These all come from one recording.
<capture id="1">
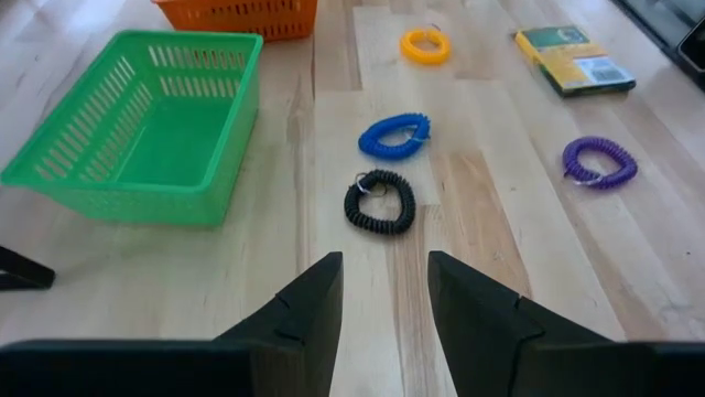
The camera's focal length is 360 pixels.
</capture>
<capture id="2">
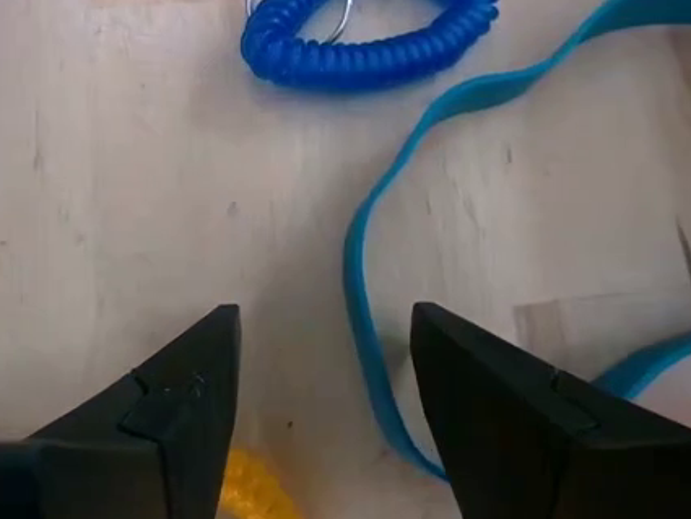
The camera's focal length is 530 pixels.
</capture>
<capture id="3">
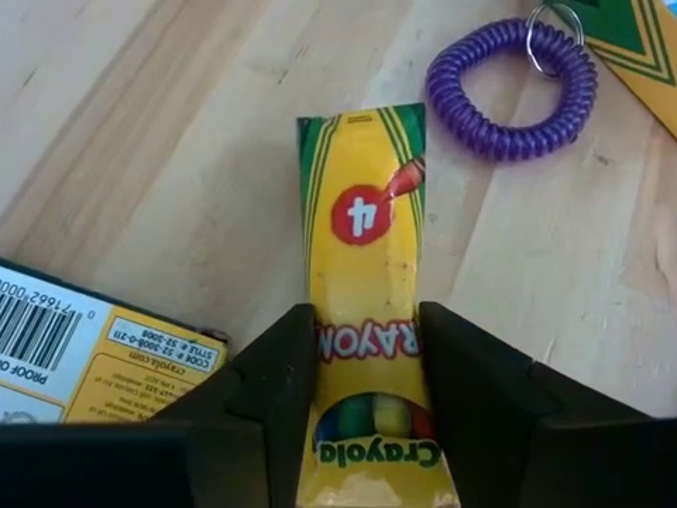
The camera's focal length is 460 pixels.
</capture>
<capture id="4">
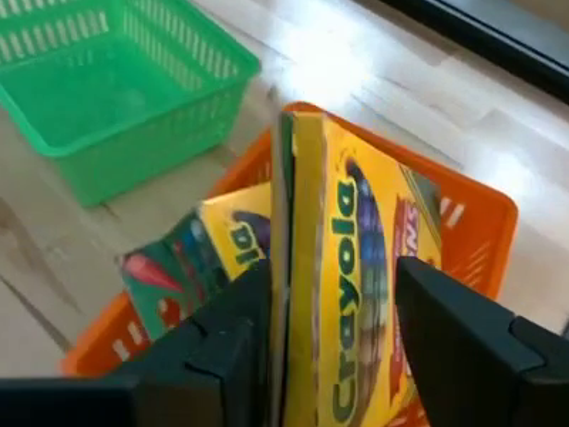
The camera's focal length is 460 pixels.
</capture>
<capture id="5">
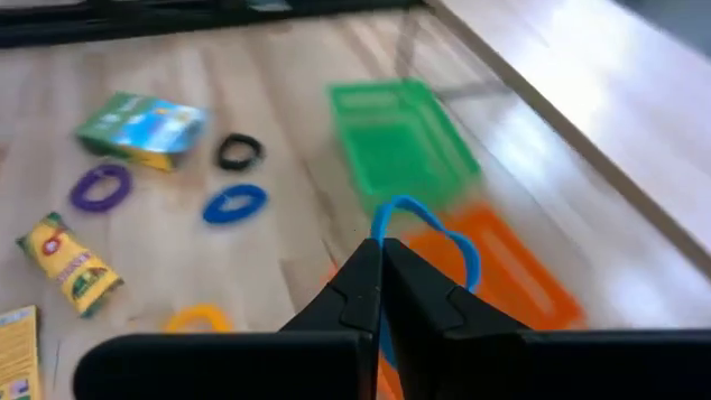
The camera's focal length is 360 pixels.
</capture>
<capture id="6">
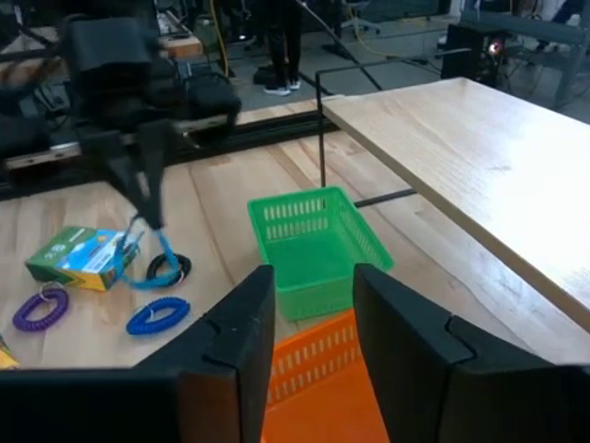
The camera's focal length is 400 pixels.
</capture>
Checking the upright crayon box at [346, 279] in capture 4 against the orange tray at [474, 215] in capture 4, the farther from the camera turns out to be the orange tray.
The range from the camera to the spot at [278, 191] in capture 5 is 0.367 m.
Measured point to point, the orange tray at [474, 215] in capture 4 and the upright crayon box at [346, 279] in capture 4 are 0.127 m apart.
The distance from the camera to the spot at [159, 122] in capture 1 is 0.289 m.
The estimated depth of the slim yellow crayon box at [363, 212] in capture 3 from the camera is 0.107 m.
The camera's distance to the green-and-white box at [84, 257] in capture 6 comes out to 0.433 m.
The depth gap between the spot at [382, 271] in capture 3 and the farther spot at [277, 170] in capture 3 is 0.034 m.
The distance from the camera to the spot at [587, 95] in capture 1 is 0.326 m.
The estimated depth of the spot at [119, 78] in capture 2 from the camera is 0.115 m.
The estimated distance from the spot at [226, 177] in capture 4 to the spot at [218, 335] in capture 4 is 0.132 m.
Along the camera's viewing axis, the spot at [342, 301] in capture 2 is 0.115 m out.
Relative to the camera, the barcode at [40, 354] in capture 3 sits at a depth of 0.105 m.
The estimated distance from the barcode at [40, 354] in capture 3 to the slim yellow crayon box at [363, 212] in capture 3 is 0.082 m.
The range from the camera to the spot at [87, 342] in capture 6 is 0.372 m.
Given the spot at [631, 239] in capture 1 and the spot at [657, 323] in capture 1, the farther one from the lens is the spot at [631, 239] in capture 1.
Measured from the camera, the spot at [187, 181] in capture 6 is 0.623 m away.
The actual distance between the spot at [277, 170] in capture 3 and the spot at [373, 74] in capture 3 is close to 0.047 m.
